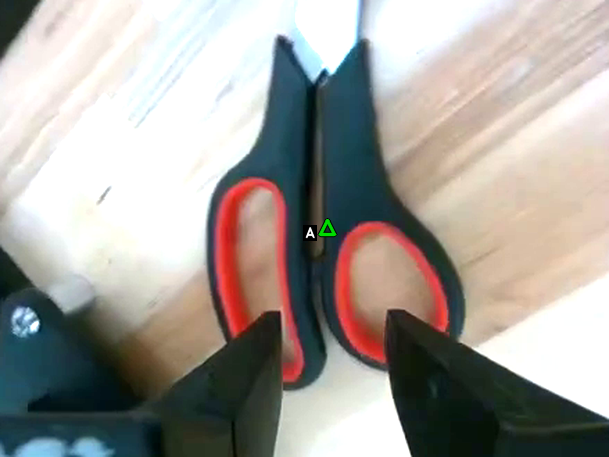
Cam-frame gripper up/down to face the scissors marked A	up
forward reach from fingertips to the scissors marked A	3 cm
